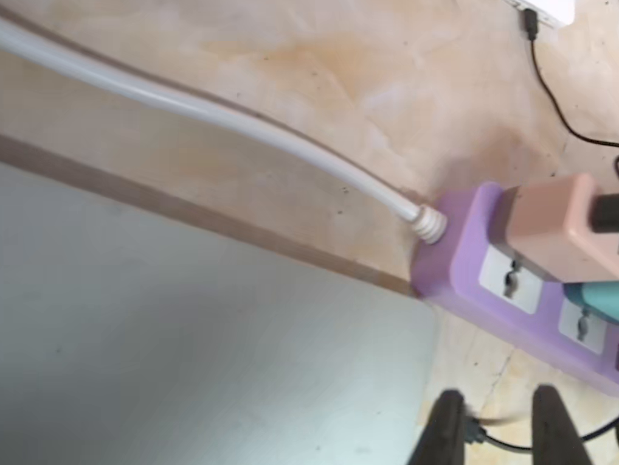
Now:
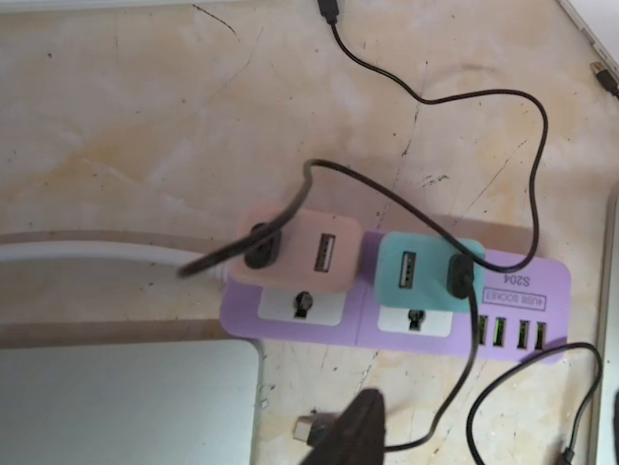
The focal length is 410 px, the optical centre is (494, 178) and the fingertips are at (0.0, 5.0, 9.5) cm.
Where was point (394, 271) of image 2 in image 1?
out of view
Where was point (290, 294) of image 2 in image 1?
[506, 270]
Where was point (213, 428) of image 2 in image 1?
[388, 397]
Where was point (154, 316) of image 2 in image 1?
[334, 249]
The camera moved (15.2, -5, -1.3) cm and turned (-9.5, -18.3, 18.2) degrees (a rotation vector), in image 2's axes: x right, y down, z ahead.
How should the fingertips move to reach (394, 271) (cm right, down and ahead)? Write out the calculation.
In image 1: out of view, so can't triangulate
Estimated depth ≈ 14.8 cm
Right of the camera ≈ -3.6 cm
Down from the camera ≈ 3.2 cm
From the fingertips = (right, down, depth) - fingertips = (-3.6, 3.2, 14.8) - (0.0, 5.0, 9.5) = (-3.6, -1.8, 5.3) cm
If I closed now, would that point be between the fingertips? no
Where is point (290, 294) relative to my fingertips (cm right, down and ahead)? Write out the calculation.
In image 1: (506, 270)
Lens distortion: small
Without the rotation = (506, 270) rotated by (9.5, 18.3, -18.2) degrees = (659, 175)
Disparity in x = 659 - 290 = 369 px
Pixels from centre = 659 - 494 = 165 px
Depth = (focal length · move right - pixels from centre · move ahead) / disparity = (410 · 15.2 - 165 · (-1.3)) / 369 = (6232 - (-214.5)) / 369 = 6446.5 / 369 = 17.5 cm
Right of the camera ≈ -8.7 cm
Down from the camera ≈ 4.7 cm
From the fingertips = (right, down, depth) - fingertips = (-8.7, 4.7, 17.5) - (0.0, 5.0, 9.5) = (-8.7, -0.3, 8.0) cm
If I closed now, would that point be between the fingertips? no
